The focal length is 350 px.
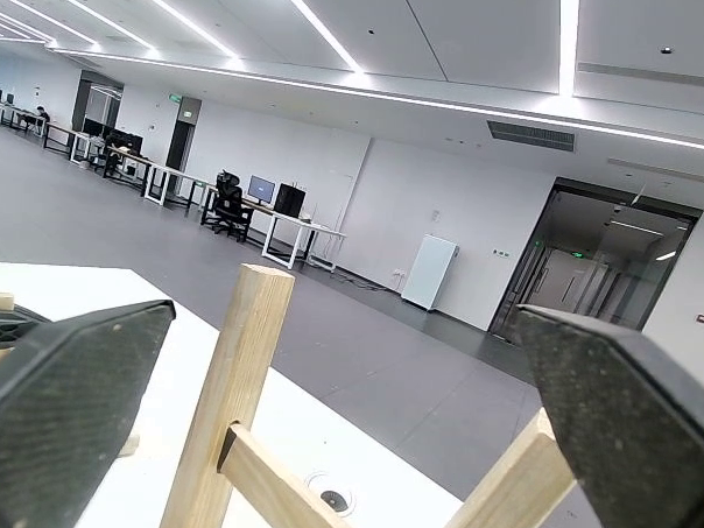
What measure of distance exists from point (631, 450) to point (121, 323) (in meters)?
0.095

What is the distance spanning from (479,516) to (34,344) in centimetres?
15.0

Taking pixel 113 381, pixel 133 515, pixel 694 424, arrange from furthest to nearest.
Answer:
pixel 133 515
pixel 113 381
pixel 694 424

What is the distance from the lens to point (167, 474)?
0.306 m

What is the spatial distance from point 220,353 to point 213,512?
100 mm

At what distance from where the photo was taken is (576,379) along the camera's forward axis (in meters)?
0.069

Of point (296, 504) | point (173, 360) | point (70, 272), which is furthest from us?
point (70, 272)

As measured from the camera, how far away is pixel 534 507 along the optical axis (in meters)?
0.124

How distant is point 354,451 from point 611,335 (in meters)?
0.442

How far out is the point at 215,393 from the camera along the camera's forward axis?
0.201 m

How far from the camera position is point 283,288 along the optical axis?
227mm

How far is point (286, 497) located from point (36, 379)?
6.40 inches

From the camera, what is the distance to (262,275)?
0.689ft

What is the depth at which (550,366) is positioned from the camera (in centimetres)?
7.8

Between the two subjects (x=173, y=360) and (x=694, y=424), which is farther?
(x=173, y=360)

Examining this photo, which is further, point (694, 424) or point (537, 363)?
point (537, 363)

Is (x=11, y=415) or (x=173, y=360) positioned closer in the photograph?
(x=11, y=415)

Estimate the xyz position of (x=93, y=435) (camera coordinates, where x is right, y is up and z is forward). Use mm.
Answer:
(-48, -32, 63)

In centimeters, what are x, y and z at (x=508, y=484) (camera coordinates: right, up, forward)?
(5.9, -8.3, 12.8)

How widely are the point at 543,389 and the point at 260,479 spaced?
16.7 centimetres

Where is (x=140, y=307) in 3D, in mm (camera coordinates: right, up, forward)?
(-48, -10, 79)

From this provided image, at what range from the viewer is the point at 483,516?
12.9cm

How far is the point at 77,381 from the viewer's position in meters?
0.059
